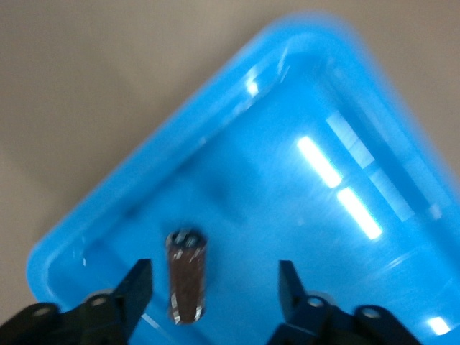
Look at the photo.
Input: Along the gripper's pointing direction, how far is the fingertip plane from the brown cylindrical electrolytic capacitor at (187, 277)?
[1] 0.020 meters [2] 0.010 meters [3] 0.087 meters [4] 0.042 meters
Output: 1
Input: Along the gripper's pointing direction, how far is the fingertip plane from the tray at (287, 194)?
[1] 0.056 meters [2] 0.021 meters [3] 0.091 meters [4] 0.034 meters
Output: 4
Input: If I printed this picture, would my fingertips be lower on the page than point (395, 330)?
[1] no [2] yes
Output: 1
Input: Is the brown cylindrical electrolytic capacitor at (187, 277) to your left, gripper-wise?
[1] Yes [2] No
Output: 1
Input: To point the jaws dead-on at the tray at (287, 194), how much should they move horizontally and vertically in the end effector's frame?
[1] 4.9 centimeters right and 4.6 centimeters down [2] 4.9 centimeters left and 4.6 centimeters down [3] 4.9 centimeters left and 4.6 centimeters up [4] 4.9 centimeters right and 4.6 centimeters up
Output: 4
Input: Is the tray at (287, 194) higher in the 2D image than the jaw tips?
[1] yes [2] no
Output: 1
